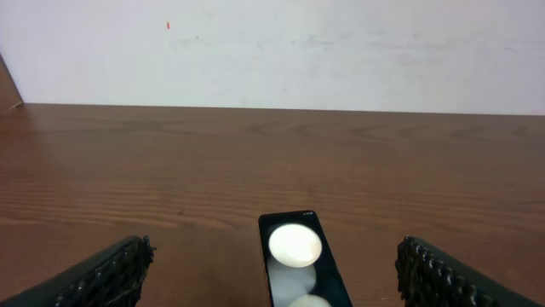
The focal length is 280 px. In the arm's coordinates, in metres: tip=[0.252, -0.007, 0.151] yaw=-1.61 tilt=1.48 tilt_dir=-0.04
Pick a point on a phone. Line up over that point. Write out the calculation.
Phone: at (305, 284)
Going straight down, the gripper lands: below the picture
Offset right in the picture ≈ 0.032 m
Offset up in the picture ≈ 0.091 m
Picture right, in the arm's axes = (cos(yaw), sin(yaw)) = (cos(-1.61), sin(-1.61)) = (-0.039, -0.999)
Picture up, in the arm's axes = (-sin(yaw), cos(yaw)) = (0.999, -0.039)
Move = offset right * picture right + offset up * picture up = 0.032 * (-0.039, -0.999) + 0.091 * (0.999, -0.039) = (0.090, -0.036) m
Goal = tip + move = (0.252, -0.007) + (0.090, -0.036) = (0.342, -0.043) m
Distance to move = sqrt(0.090^2 + (-0.036)^2) = 0.097 m
Lined up to begin with (within 0.02 m)? 0.097 >= 0.02, so no
